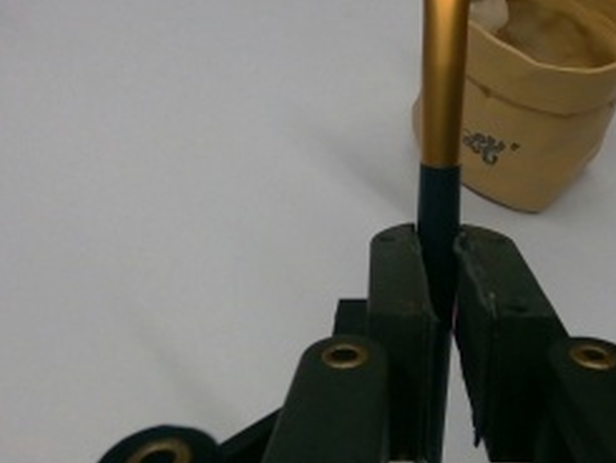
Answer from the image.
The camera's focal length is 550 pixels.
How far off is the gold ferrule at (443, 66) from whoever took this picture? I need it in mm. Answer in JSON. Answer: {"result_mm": 76}
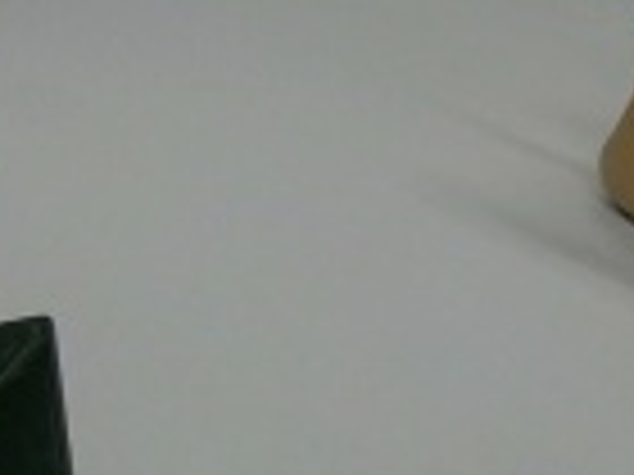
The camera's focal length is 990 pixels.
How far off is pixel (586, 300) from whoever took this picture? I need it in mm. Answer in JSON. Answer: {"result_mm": 284}
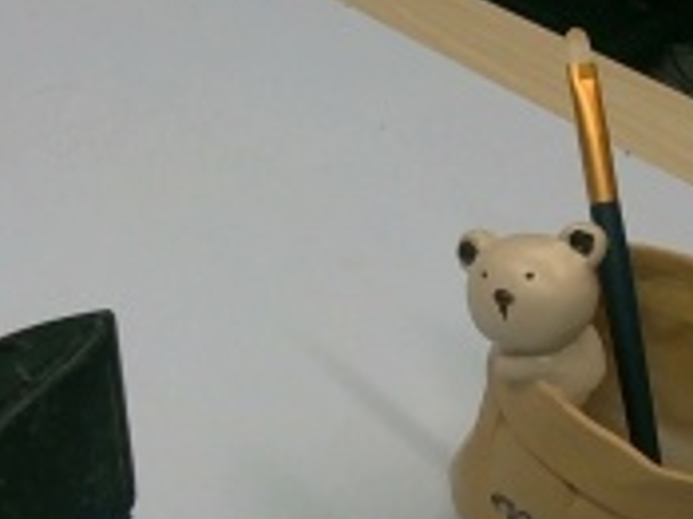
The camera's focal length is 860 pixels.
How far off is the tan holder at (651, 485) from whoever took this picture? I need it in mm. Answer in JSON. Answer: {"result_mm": 164}
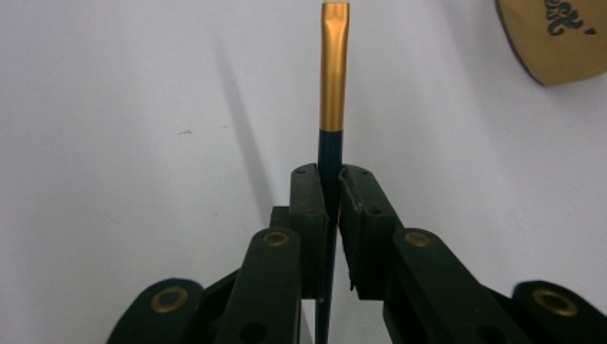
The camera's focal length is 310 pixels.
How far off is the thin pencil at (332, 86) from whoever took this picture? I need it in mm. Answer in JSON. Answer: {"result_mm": 80}
